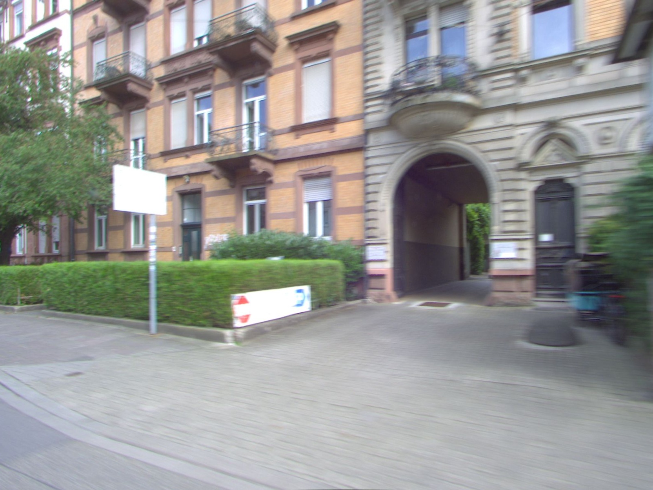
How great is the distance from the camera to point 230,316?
686 centimetres

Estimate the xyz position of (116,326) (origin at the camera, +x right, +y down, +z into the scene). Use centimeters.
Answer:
(-436, 162, 852)

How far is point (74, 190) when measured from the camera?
41.8 ft

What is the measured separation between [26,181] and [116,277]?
6.40 m

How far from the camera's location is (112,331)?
8.09 metres

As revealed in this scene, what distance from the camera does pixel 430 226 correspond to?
56.1 feet

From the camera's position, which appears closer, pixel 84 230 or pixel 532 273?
pixel 532 273

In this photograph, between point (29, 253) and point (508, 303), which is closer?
point (508, 303)

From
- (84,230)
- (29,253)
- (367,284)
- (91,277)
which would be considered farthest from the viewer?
(29,253)

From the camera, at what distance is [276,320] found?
7.89 meters

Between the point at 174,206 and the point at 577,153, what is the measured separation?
13672 mm

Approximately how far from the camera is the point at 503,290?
9.80 meters

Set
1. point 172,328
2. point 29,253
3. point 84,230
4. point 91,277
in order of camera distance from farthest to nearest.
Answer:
point 29,253 > point 84,230 > point 91,277 > point 172,328

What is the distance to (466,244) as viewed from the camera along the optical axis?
24.4 metres

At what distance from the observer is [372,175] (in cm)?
1172

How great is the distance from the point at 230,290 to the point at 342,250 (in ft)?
17.8

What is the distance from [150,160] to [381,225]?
34.7 feet

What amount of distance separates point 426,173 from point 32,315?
12305 mm

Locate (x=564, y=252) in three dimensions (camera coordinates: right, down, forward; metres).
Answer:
(5.83, 0.18, 9.58)

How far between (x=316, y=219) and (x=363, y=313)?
4624 millimetres

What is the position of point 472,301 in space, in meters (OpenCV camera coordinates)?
(4.15, 1.54, 11.14)

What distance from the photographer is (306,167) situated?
13006 millimetres

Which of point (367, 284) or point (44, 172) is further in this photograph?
point (44, 172)
